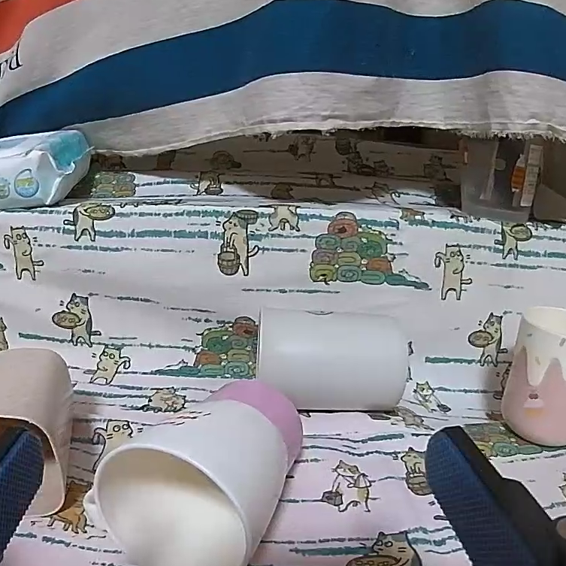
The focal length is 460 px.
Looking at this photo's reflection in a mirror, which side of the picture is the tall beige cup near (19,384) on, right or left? right
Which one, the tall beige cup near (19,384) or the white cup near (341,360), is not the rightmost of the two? the tall beige cup
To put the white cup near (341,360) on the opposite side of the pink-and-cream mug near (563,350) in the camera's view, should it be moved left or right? right
